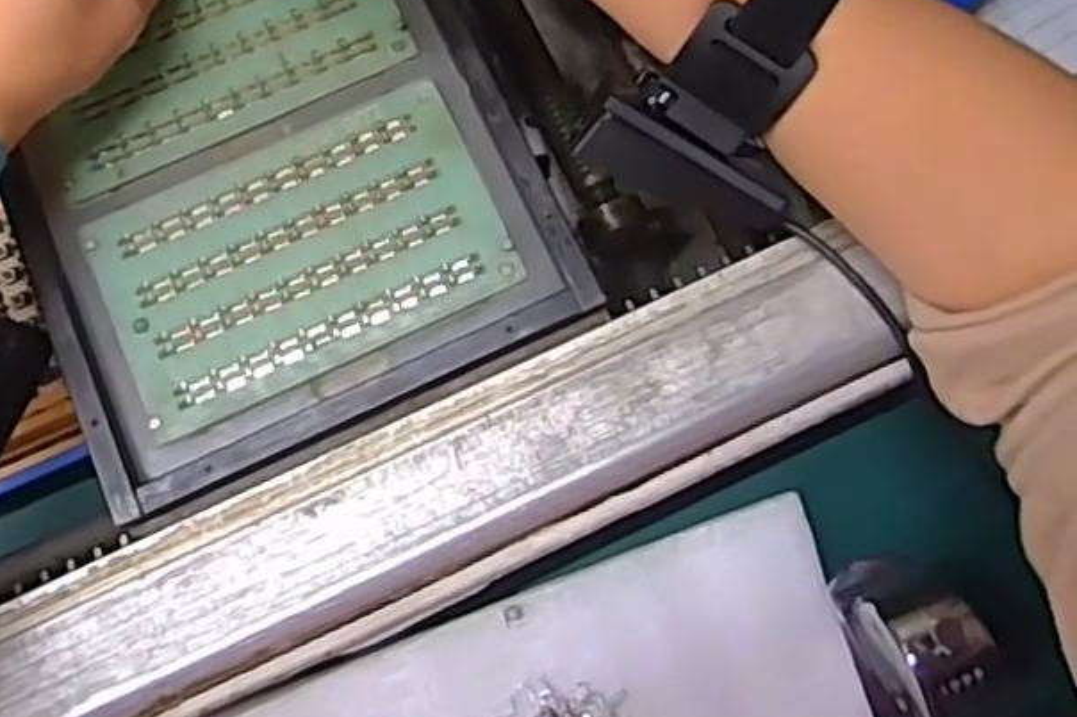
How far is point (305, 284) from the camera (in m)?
0.36
